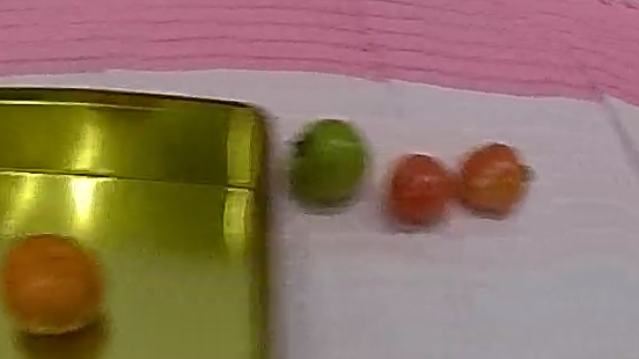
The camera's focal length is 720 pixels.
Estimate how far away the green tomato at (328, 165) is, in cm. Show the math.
Real span ≈ 4.0 cm
Opposite edges: (328, 119), (328, 211)
Apparent span = 211 - 119 = 92 px
Depth = focal length * real span / apparent span = 720 * 4.0 / 92 = 31.3 cm
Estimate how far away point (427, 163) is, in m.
0.299
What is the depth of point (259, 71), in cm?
37.6
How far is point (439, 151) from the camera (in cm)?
34.3
